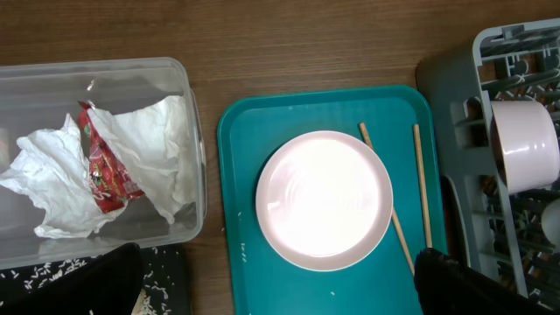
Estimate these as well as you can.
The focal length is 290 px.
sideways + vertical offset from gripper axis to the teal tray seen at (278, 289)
left: 0.3 cm / down: 25.8 cm
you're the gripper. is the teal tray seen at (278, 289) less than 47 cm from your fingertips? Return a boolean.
true
